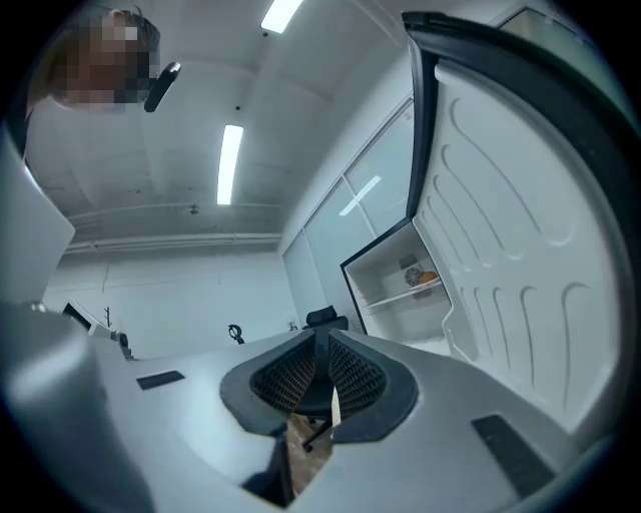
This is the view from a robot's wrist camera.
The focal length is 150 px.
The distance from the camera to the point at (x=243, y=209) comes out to 9.8 feet.
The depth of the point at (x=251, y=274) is 9.6 feet.
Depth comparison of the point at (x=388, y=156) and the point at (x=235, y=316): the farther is the point at (x=235, y=316).
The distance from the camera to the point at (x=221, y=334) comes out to 7.3 feet.
